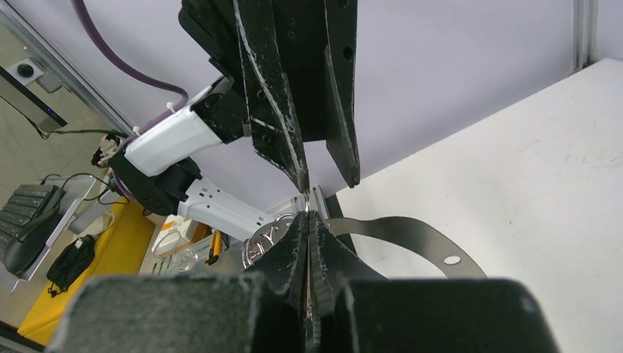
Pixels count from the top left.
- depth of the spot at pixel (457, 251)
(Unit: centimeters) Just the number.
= 54.7
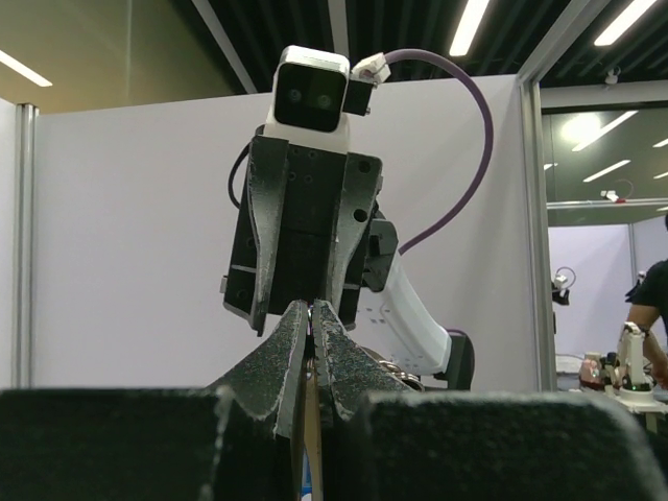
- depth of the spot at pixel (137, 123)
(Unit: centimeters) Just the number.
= 90.9
